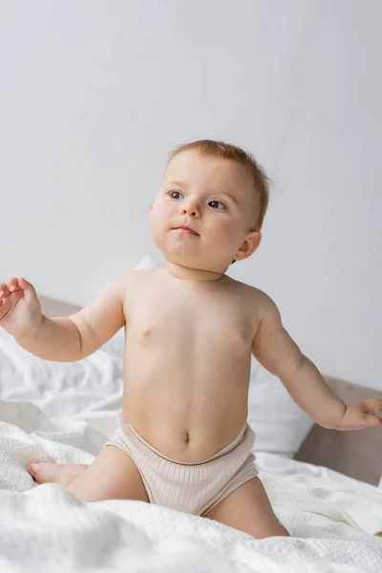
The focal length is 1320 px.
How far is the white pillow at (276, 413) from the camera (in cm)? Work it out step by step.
Opposite edges: (255, 359), (255, 452)
True size ≈ 16.5 cm
Size in the image = 452 − 359 = 93 px
Depth = focal length × true size / size in the image = 1320 × 16.5 / 93 = 234.2 cm
